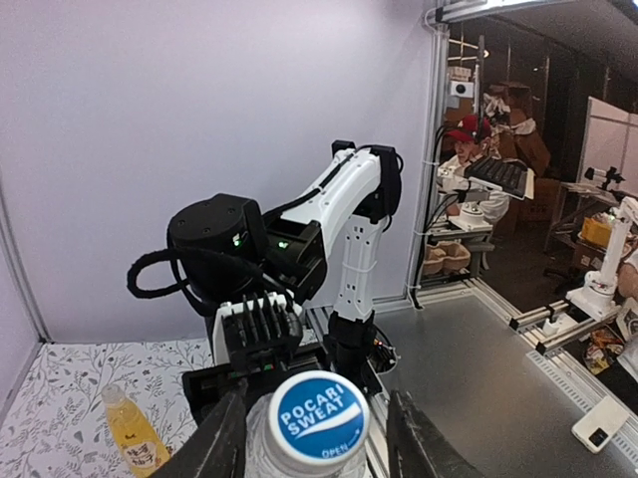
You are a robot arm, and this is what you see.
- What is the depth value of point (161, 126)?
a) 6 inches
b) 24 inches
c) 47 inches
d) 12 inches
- b)
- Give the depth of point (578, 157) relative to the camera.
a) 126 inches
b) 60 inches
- a)
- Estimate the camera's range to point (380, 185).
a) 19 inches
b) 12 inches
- a)
